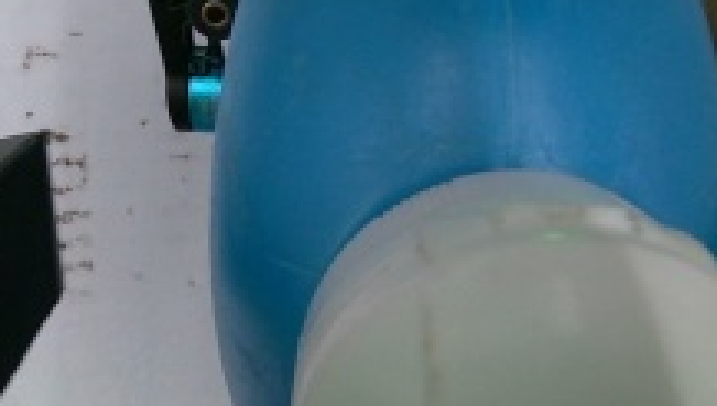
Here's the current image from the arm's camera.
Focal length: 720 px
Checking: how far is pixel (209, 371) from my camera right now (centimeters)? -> 30.6 cm
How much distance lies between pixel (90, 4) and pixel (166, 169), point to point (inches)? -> 2.9 in
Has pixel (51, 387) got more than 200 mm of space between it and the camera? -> yes
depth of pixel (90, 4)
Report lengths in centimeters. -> 27.6 cm
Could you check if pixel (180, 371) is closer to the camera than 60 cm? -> yes
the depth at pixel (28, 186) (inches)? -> 4.4 in
